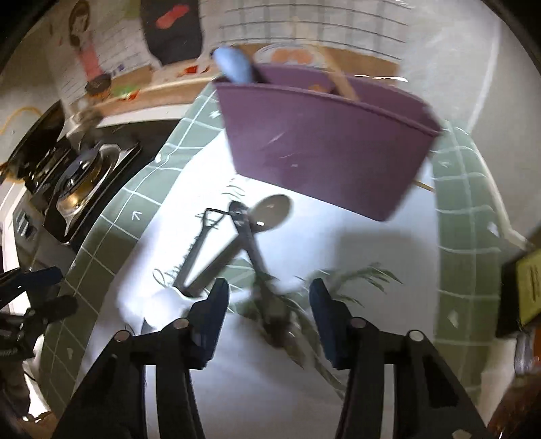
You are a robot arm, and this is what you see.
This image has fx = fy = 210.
[request] The surface at (337, 205) — depth?
[reply] 19.3 cm
[request] farther from camera: the spot located at (250, 243) or the surface at (360, 313)?
[reply] The spot located at (250, 243)
[request] I'd like the distance from the camera to the metal spoon located at (272, 209).
[reply] 19.6 cm
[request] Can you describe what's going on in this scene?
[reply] A robot gripper with black fingers is reaching over a table with a white and green covering. A few dark utensils lie on the table in front of a purple container that holds more utensils. What looks like a stovetop is on the left, and a pale tiled wall is in the background.
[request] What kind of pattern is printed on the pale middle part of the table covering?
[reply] Green leafy sprigs
[request] Could you tell me how far apart the metal spoon located at (272, 209) and the spot located at (250, 243) really are?
[reply] 4.0 cm
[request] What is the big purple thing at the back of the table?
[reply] It is a purple bin with some utensils sticking out of it.
